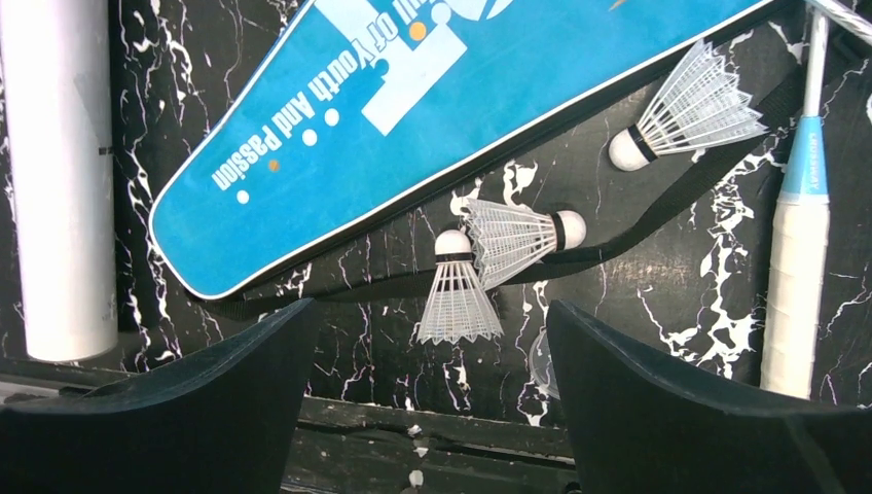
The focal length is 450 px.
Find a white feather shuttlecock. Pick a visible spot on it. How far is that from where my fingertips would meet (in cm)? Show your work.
Where the fingertips would meet: pixel (431, 311), depth ~ 14.9 cm
White feather shuttlecock: pixel (459, 318), depth ~ 29.8 cm
Ahead = object depth - fingertip depth = 29.8 - 14.9 = 14.9 cm
Right of the fingertips ~ 1.7 cm
Down from the fingertips ~ 2.5 cm
Total distance = sqrt(ahead**2 + right**2 + down**2) = sqrt(14.9**2 + 1.7**2 + 2.5**2) = 15.2 cm
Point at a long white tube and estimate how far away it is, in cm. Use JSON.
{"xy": [52, 30], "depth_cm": 32.0}
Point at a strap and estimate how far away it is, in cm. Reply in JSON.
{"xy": [565, 262], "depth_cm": 32.3}
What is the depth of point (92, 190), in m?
0.362
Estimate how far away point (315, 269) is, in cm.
37.1
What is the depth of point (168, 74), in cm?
36.1
